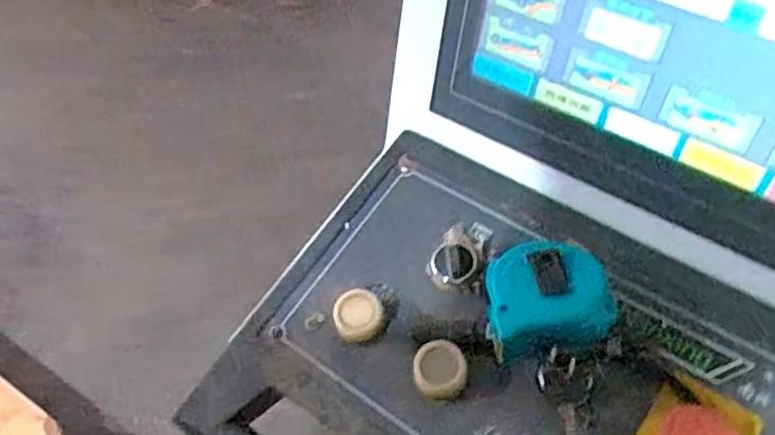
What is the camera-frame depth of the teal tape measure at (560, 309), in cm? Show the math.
Edges: (486, 311), (619, 311)
True size parallel to the image plane ≈ 7.5 cm
Size in pixels = 619 - 486 = 133 px
Focal length ≈ 640 px
Depth = focal length · true size / size in pixels = 640 · 7.5 / 133 = 36.1 cm
